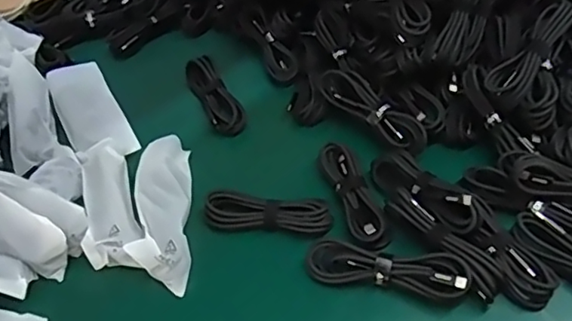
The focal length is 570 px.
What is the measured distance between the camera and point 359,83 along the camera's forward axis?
0.54 m

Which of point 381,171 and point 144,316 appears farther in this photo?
point 381,171

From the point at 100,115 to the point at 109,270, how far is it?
180 millimetres

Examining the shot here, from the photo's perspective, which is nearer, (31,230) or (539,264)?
(539,264)

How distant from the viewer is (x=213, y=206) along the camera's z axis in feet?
1.65

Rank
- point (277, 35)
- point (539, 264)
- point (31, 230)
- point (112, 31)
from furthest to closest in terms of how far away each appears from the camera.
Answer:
point (112, 31) → point (277, 35) → point (31, 230) → point (539, 264)

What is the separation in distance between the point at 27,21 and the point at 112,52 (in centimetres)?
13.0

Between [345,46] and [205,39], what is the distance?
18.4 cm

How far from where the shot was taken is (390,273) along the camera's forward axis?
43.9cm

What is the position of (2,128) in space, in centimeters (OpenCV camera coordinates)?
(-30.1, -3.4, 60.3)

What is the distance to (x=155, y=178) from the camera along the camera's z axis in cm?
51.1

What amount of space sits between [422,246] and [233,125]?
227 millimetres

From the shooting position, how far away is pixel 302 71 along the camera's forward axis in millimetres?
603

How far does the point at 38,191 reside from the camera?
0.50 metres

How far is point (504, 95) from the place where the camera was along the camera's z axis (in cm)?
49.2

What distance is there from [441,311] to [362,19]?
306 millimetres

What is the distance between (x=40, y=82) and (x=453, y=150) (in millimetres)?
448

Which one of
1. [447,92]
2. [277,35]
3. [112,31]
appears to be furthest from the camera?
[112,31]

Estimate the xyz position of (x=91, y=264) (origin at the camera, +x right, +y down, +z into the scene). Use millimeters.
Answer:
(-168, 90, 491)

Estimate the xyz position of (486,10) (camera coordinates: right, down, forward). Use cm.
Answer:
(19.4, -14.5, 54.8)

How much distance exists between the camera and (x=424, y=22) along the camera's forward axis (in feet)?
1.68

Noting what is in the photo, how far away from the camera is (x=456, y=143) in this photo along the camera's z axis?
1.732 feet

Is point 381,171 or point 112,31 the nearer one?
point 381,171
